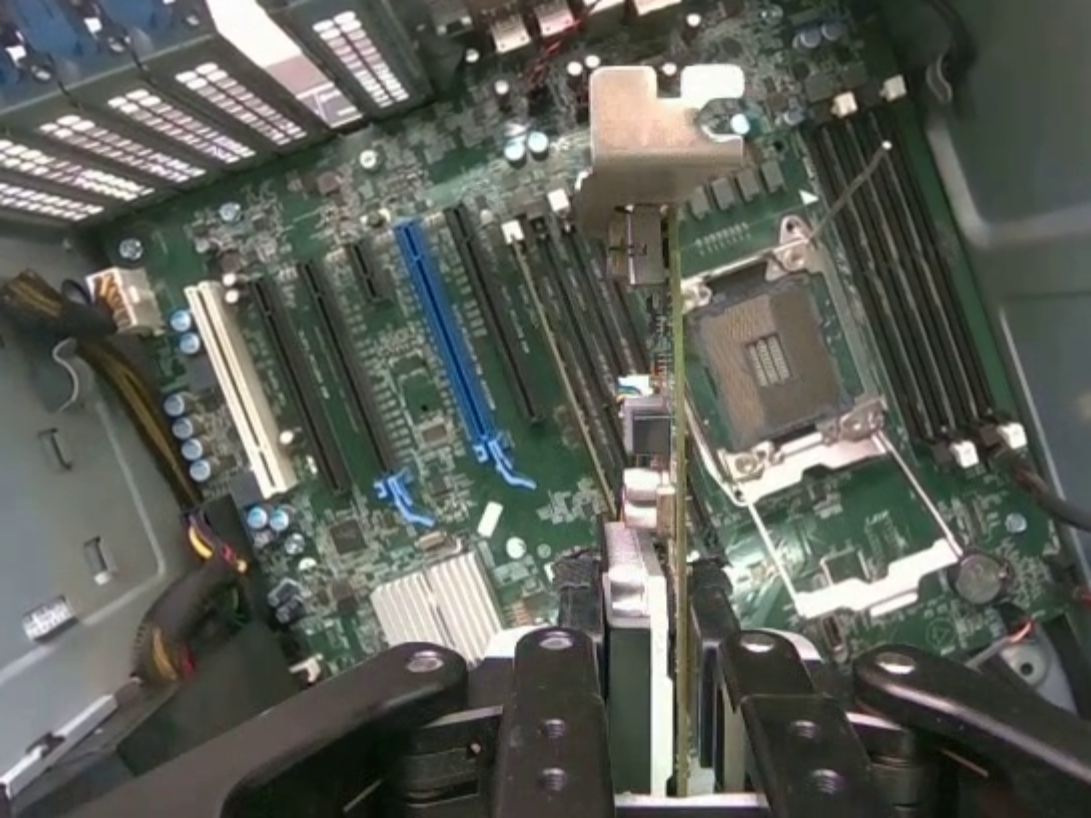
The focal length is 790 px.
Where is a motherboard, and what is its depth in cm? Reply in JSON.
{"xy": [403, 357], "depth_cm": 31.2}
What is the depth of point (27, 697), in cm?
20.7
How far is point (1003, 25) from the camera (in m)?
0.254
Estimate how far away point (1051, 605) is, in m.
0.325
